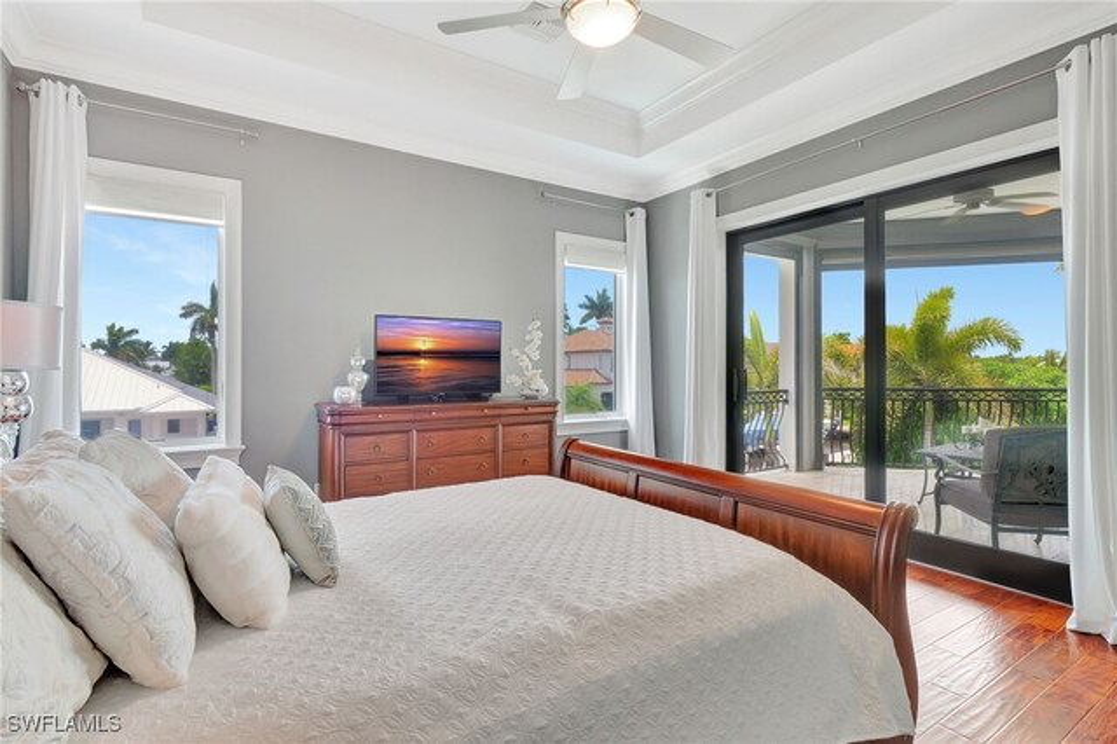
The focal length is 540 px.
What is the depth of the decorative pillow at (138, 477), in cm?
139.2
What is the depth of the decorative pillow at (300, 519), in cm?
139.6
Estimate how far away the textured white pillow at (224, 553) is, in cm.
114.1
